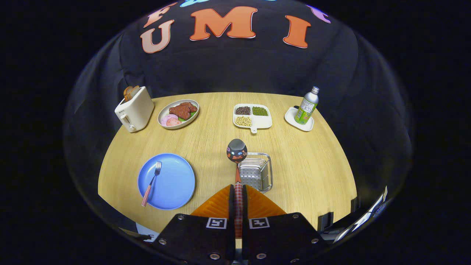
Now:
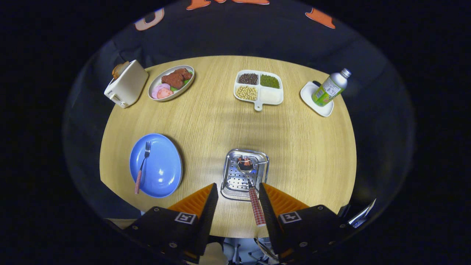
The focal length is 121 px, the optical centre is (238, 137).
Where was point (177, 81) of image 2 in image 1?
[185, 113]
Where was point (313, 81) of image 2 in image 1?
[294, 106]
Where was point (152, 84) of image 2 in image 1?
[160, 113]
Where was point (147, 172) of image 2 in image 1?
[156, 187]
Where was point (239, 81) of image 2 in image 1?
[236, 113]
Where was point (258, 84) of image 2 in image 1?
[251, 114]
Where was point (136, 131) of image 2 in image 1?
[145, 153]
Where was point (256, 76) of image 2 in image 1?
[248, 108]
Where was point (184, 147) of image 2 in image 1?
[195, 165]
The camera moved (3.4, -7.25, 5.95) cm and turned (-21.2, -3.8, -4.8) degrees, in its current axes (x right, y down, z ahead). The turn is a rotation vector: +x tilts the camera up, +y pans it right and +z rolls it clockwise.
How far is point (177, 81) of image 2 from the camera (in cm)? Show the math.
Same point in image 1: (185, 113)
Lens distortion: too large to triangulate
Depth by eye: about 33.5 cm
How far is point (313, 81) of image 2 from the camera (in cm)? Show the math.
Same point in image 1: (294, 106)
Lens distortion: too large to triangulate
Depth by eye: about 35.9 cm
